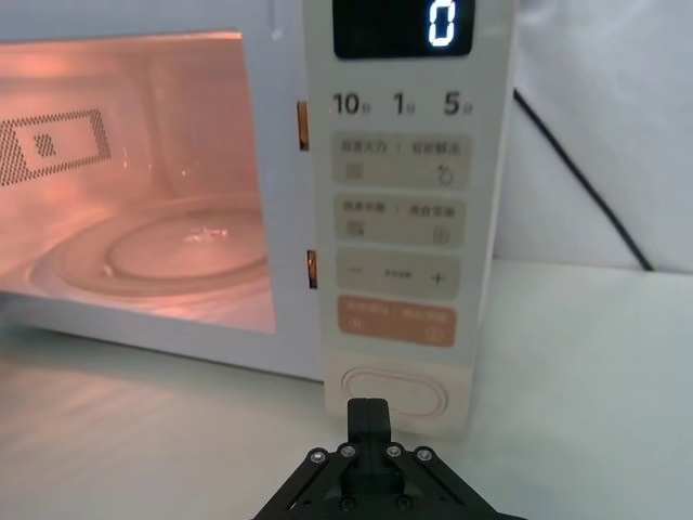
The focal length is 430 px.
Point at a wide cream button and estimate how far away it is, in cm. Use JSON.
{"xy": [396, 392], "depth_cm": 23.5}
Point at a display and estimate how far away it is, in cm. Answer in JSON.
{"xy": [403, 25], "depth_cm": 15.9}
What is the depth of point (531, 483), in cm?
23.0
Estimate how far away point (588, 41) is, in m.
0.381
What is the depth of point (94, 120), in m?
0.472
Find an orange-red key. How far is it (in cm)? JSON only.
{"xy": [396, 321], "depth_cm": 21.5}
